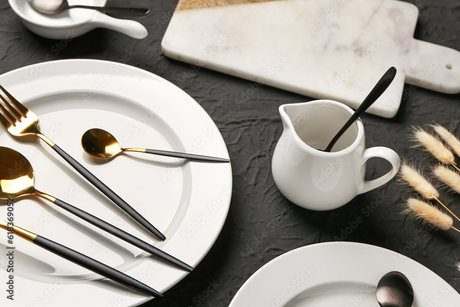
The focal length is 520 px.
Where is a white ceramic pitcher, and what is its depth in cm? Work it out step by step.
Position in the image: (320, 166)
Endpoints: (279, 110), (371, 189)
Apparent size = sqrt((371 - 279)^2 + (189 - 110)^2) = 121 px
Actual size ≈ 10.5 cm
Distance from the camera = focal length * actual size / apparent size = 520 * 10.5 / 121 = 45.1 cm
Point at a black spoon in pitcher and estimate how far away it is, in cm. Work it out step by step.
Position in the image: (365, 103)
Endpoints: (325, 151), (395, 67)
Apparent size = sqrt((395 - 325)^2 + (151 - 67)^2) = 109 px
Actual size ≈ 8.7 cm
Distance from the camera = focal length * actual size / apparent size = 520 * 8.7 / 109 = 41.5 cm
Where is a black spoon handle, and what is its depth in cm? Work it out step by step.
Position in the image: (122, 234)
Endpoints: (54, 201), (191, 270)
Apparent size = sqrt((191 - 54)^2 + (270 - 201)^2) = 153 px
Actual size ≈ 12.6 cm
Distance from the camera = focal length * actual size / apparent size = 520 * 12.6 / 153 = 42.8 cm
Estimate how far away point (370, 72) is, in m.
0.565
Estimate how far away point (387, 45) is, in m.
0.585
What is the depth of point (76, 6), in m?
0.560
